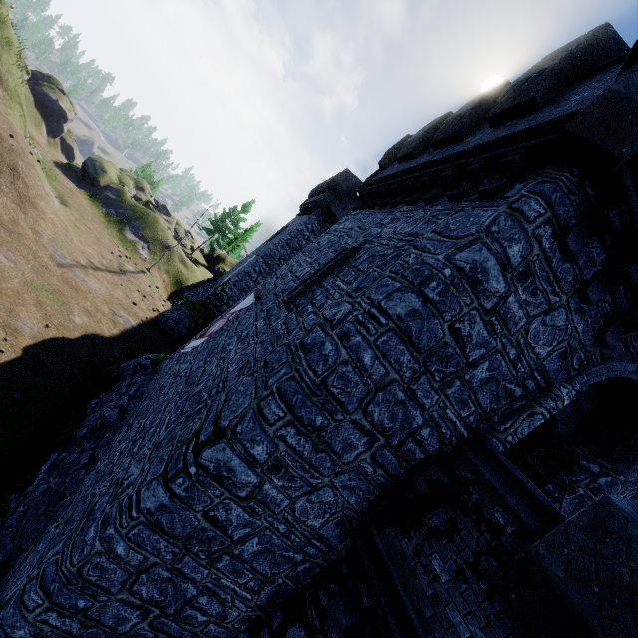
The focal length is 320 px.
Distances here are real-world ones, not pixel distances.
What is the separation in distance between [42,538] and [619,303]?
1167cm

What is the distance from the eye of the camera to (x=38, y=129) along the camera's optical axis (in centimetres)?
3969

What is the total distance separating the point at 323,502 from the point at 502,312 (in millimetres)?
4385

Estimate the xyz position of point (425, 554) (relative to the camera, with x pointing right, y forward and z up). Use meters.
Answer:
(1.65, 4.96, -3.66)

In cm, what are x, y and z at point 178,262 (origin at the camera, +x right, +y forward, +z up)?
(-1513, 3447, 609)

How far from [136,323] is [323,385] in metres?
18.6

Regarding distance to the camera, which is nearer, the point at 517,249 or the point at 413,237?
the point at 517,249

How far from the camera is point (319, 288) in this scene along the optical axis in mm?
7750

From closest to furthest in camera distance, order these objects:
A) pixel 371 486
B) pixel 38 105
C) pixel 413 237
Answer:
1. pixel 371 486
2. pixel 413 237
3. pixel 38 105

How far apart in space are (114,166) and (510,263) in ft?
153

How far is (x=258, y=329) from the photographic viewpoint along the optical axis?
8.33 m

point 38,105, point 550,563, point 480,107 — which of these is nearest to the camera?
point 550,563

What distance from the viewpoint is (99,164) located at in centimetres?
3362

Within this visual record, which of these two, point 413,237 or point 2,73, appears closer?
point 413,237

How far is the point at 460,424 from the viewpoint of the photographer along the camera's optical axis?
5.59 meters

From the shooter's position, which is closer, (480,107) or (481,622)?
(481,622)

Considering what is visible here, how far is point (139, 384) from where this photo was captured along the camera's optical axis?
39.3 feet

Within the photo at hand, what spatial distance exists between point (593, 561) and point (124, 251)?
106ft

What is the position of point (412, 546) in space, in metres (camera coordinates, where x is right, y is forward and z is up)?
(1.49, 5.11, -3.65)

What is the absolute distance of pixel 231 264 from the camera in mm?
56188

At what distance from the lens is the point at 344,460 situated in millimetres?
5355

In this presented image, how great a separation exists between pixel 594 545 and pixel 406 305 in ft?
11.8

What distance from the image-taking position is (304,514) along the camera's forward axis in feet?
18.2
